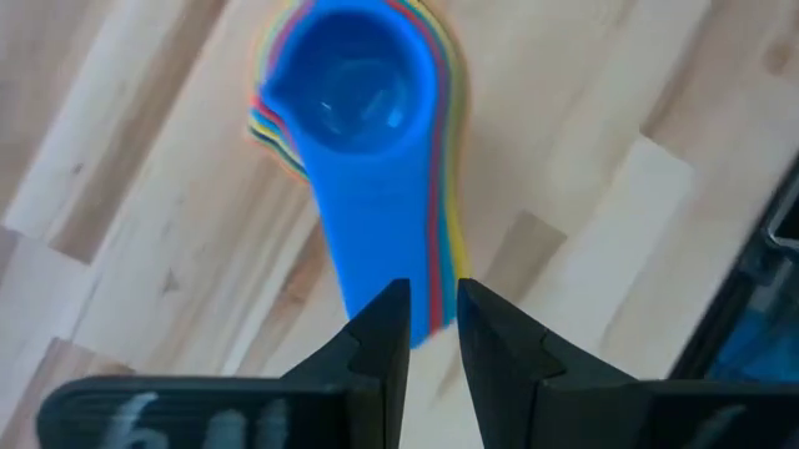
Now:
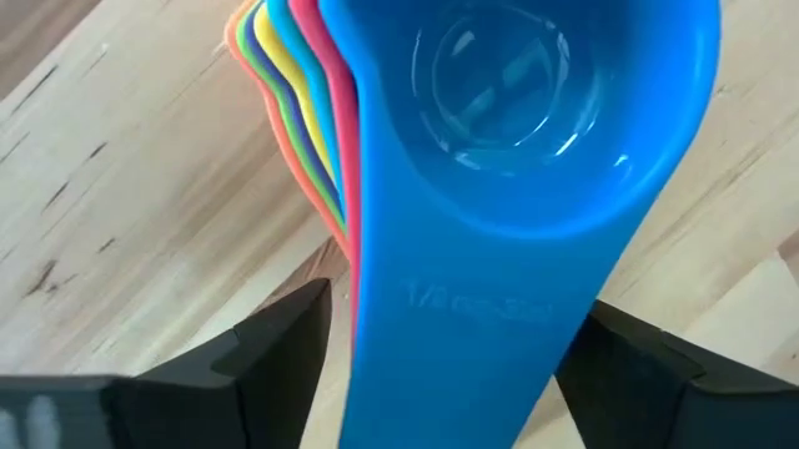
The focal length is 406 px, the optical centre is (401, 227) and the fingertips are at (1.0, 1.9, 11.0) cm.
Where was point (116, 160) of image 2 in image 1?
[191, 202]
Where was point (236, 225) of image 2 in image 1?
[265, 219]
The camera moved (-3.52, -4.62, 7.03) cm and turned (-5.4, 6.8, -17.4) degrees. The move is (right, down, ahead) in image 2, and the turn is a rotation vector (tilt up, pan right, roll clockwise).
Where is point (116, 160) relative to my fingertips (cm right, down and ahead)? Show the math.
Match in image 1: (191, 202)
Lens distortion: small
With the camera's turn undone = (191, 202) rotated by (5.4, -6.8, 17.4) degrees = (147, 85)
Disparity in y = 85 - 160 = -75 px
Pixels from centre = 85 - 227 = -142 px
Depth = (focal length * move down - pixels from centre * move ahead) / disparity = (406 * (-4.62) - (-142) * 7.03) / (-75) = (-1875.72 - (-998.26)) / (-75) = -877.46 / (-75) = 11.7 cm
Right of the camera = (x - centre x) * depth / focal length = (116 - 401) * 11.7 / 406 = -8.2 cm
Down from the camera = (y - centre y) * depth / focal length = (160 - 227) * 11.7 / 406 = -1.9 cm
From the fingertips = (right, down, depth) - fingertips = (-8.2, -1.9, 11.7) - (1.0, 1.9, 11.0) = (-9.2, -3.8, 0.7) cm
Would closing now pinch that exact spot? no
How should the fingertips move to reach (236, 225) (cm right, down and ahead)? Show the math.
Match in image 1: (265, 219)
Lens distortion: small
With the camera's turn undone = (265, 219) rotated by (5.4, -6.8, 17.4) degrees = (223, 129)
Disparity in y = 129 - 225 = -96 px
Pixels from centre = 129 - 227 = -98 px
Depth = (focal length * move down - pixels from centre * move ahead) / disparity = (406 * (-4.62) - (-98) * 7.03) / (-96) = (-1875.72 - (-688.94)) / (-96) = -1186.78 / (-96) = 12.4 cm
Right of the camera = (x - centre x) * depth / focal length = (236 - 401) * 12.4 / 406 = -5.0 cm
Down from the camera = (y - centre y) * depth / focal length = (225 - 227) * 12.4 / 406 = -0.1 cm
From the fingertips = (right, down, depth) - fingertips = (-5.0, -0.1, 12.4) - (1.0, 1.9, 11.0) = (-6.0, -2.0, 1.4) cm
Would closing now pinch that exact spot? no
